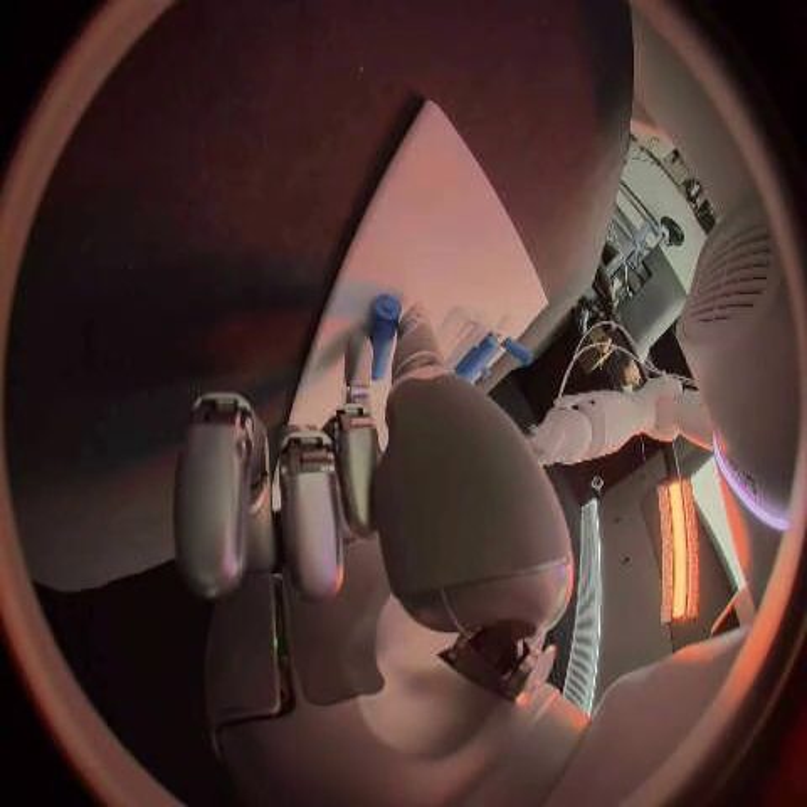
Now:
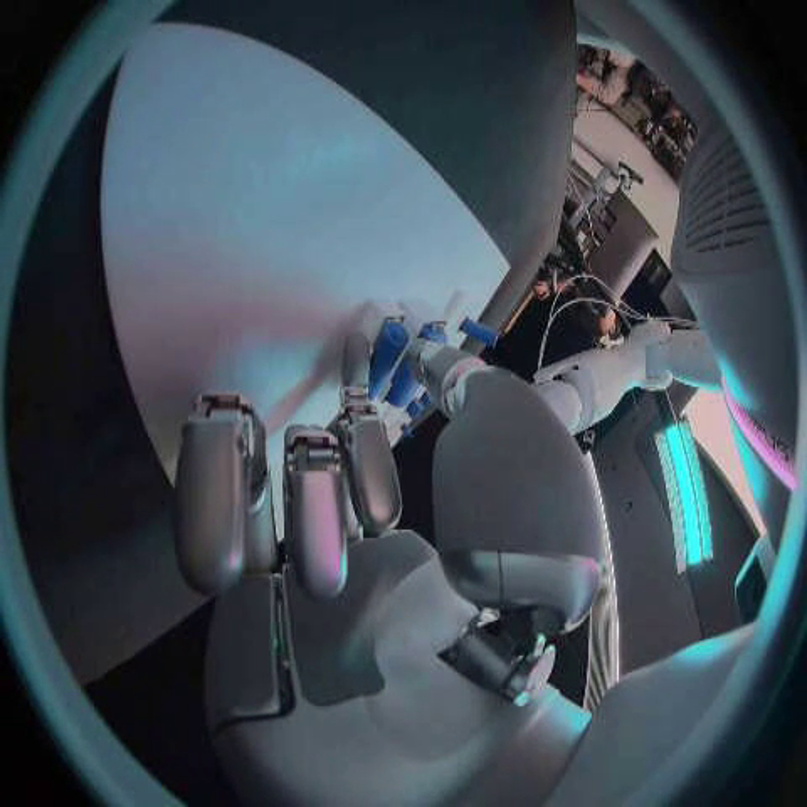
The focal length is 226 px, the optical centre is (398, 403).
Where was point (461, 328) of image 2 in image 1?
[503, 344]
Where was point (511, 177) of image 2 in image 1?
[562, 232]
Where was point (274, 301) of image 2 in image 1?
[417, 283]
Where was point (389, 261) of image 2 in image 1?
[477, 278]
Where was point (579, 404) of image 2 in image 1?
[589, 435]
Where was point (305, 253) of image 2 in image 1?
[442, 260]
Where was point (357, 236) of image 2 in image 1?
[468, 259]
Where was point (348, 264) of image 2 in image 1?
[458, 275]
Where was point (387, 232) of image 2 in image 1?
[482, 261]
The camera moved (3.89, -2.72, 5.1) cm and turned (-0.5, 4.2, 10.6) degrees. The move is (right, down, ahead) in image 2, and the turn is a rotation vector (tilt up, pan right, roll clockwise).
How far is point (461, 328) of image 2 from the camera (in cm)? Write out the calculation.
Same point in image 1: (503, 344)
Lens distortion: too large to triangulate
Depth ≈ 26.0 cm
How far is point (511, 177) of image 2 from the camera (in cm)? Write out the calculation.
Same point in image 1: (562, 232)
Lens distortion: too large to triangulate
Depth ≈ 13.6 cm
